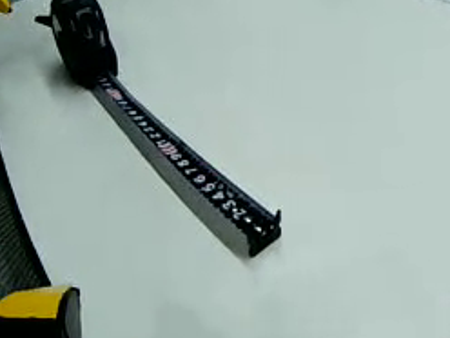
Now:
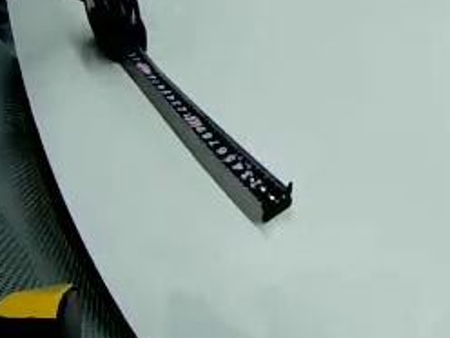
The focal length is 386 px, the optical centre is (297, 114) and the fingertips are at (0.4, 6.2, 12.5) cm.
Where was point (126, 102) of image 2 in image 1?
[96, 130]
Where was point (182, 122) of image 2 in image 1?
[155, 150]
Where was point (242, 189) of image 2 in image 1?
[224, 222]
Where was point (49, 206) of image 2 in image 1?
[20, 246]
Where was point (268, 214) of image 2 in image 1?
[255, 248]
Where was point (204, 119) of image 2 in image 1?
[179, 145]
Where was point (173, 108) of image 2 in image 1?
[145, 134]
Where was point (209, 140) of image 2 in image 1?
[185, 168]
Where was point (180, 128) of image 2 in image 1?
[154, 156]
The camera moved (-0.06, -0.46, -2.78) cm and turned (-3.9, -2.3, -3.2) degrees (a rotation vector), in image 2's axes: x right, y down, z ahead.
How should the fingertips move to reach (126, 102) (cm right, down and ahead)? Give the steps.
In image 1: (96, 130)
Lens distortion: too large to triangulate
Estimated depth ≈ 32.6 cm
Right of the camera ≈ -15.6 cm
Down from the camera ≈ -1.1 cm
From the fingertips = (right, down, depth) − fingertips = (-15.6, -1.1, 32.6) − (0.4, 6.2, 12.5) = (-16.0, -7.3, 20.1) cm
Between the fingers? no
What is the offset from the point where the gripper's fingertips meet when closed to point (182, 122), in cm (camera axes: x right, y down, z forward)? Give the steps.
In image 1: (155, 150)
Lens distortion: too large to triangulate
Estimated depth ≈ 29.1 cm
Right of the camera ≈ -9.0 cm
Down from the camera ≈ 0.6 cm
From the fingertips = (right, down, depth) − fingertips = (-9.0, 0.6, 29.1) − (0.4, 6.2, 12.5) = (-9.4, -5.6, 16.6) cm
Between the fingers? no
